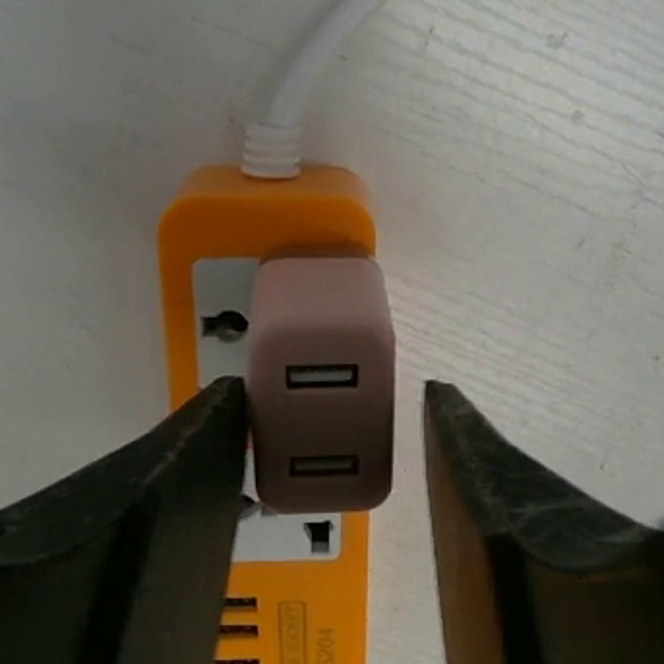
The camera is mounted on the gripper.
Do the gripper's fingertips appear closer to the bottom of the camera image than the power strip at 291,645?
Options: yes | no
no
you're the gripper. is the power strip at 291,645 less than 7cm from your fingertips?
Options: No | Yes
No
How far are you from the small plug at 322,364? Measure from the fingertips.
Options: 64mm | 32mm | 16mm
16mm
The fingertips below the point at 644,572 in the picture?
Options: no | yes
no
